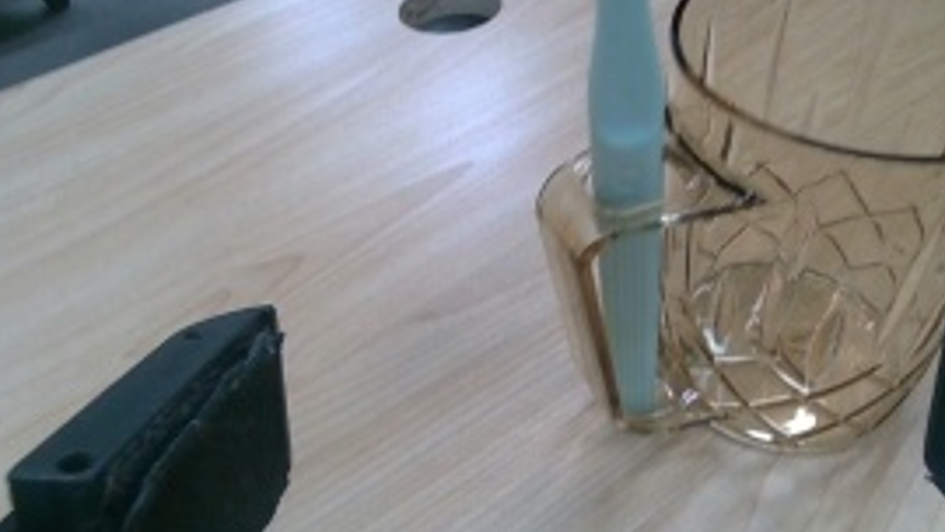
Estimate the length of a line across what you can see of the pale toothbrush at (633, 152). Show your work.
True span ≈ 1.2 cm
Opposite edges: (589, 152), (663, 152)
Apparent span = 663 - 589 = 74 px
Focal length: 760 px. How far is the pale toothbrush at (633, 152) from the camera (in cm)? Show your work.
Distance from the camera = focal length * true span / apparent span = 760 * 1.2 / 74 = 12.3 cm
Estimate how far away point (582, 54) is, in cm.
32.9
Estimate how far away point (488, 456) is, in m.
0.20
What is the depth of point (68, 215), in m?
0.28
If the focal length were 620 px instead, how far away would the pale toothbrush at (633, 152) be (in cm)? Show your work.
Distance from the camera = focal length * true span / apparent span = 620 * 1.2 / 74 = 10.1 cm
